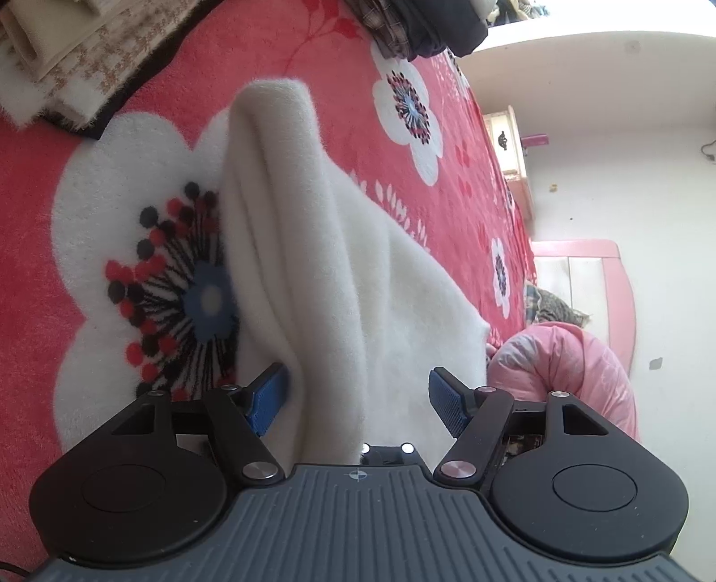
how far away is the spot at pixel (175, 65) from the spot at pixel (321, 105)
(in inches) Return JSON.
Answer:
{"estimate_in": 5.9}
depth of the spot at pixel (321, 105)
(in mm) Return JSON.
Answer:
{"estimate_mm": 271}
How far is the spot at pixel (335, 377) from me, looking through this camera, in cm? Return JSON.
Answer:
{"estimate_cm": 14.4}
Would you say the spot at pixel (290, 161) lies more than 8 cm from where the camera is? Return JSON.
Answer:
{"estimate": true}
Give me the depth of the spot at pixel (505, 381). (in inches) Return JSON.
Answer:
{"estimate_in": 24.3}
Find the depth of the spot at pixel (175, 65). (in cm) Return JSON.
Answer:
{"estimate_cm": 14.9}
